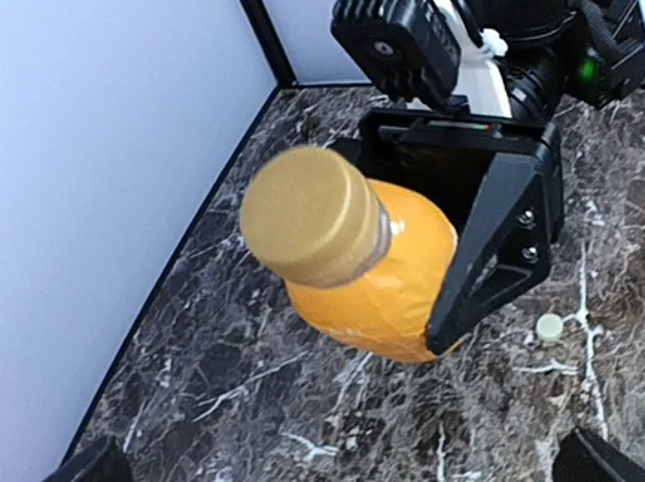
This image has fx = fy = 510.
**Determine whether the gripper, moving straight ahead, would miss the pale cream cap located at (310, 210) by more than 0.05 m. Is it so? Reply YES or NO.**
NO

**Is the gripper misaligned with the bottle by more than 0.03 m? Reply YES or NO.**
NO

